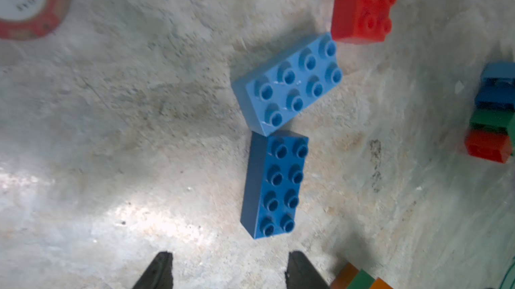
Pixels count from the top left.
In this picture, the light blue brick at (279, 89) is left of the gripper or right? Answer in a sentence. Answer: In this image, the light blue brick at (279, 89) sits on the gripper's right.
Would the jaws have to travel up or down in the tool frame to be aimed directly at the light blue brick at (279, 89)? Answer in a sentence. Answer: For pointing at the light blue brick at (279, 89), the required vertical shift in gripper coordinates is up.
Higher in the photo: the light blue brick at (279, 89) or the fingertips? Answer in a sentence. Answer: The light blue brick at (279, 89) is higher in the photo.
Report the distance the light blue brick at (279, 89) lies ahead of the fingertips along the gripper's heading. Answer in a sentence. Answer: The axial distance from the jaws to the light blue brick at (279, 89) is 2.4 inches.
